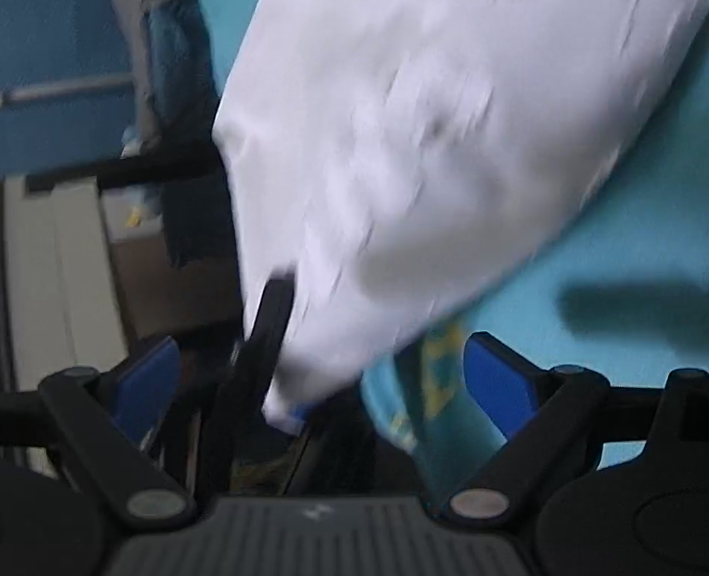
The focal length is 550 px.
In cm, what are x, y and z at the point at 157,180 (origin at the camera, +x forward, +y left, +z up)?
(87.7, 33.1, 17.7)

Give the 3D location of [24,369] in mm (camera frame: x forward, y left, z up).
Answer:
(634, 431, -121)

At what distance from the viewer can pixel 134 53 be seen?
111.5 cm

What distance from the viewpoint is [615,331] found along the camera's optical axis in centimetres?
15.6

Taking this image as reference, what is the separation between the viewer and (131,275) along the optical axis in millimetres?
1743

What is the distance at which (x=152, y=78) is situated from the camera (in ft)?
3.220

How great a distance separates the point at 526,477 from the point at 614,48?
86 mm

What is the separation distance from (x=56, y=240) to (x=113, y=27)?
2.482 feet

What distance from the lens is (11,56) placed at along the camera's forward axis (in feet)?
3.718

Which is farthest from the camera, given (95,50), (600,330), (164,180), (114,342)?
(95,50)

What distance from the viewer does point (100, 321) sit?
0.708 metres

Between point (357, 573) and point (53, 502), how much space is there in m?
0.035

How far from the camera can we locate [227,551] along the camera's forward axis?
5.2 cm

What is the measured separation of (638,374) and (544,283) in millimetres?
46

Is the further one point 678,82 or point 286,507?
point 678,82

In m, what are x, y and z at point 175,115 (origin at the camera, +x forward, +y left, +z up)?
(1.045, 0.364, 0.347)

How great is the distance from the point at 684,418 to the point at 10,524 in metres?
0.103

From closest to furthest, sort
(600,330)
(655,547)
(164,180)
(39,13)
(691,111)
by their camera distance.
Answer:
1. (655,547)
2. (691,111)
3. (600,330)
4. (164,180)
5. (39,13)

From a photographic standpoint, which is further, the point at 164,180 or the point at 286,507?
the point at 164,180

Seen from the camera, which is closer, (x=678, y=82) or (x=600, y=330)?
(x=678, y=82)

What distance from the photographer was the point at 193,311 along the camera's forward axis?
1.672 m

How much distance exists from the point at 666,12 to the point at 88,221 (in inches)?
32.77

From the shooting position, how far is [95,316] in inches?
27.90
